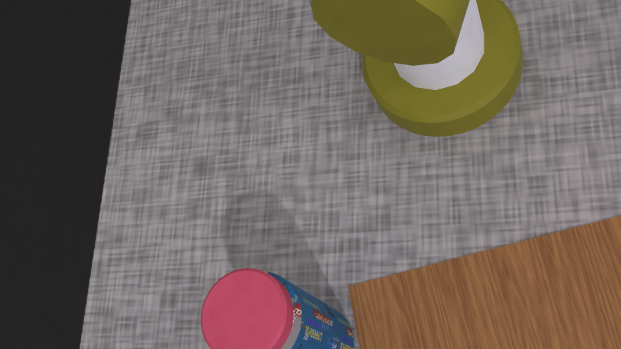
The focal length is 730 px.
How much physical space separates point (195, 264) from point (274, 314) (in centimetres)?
20.5

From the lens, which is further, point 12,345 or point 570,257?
point 12,345

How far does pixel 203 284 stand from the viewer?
60.5cm

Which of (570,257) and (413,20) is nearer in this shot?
(413,20)

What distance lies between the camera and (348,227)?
579 millimetres

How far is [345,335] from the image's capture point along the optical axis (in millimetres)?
521

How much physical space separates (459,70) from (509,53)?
0.041 metres

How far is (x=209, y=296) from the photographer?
44.2 cm

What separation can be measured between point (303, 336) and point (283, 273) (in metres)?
0.142

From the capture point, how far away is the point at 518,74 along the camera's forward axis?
558 mm

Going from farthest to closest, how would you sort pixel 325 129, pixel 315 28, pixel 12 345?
1. pixel 12 345
2. pixel 315 28
3. pixel 325 129

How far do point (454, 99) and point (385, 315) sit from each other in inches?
6.68

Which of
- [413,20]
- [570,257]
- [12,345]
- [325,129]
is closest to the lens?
[413,20]

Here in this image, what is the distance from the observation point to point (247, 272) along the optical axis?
17.30 inches

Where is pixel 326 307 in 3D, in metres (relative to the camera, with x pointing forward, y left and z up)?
(0.506, -0.011, -0.092)

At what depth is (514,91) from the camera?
56.6 cm

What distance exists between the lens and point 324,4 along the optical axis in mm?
450

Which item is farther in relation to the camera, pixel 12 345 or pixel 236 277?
pixel 12 345

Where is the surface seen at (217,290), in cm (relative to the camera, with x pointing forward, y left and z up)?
(44.2, 5.6, -7.0)

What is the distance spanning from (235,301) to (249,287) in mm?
11

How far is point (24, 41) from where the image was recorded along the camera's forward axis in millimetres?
1883

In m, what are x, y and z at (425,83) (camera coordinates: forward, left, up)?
(0.551, -0.087, 0.069)

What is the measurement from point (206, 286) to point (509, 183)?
0.843ft
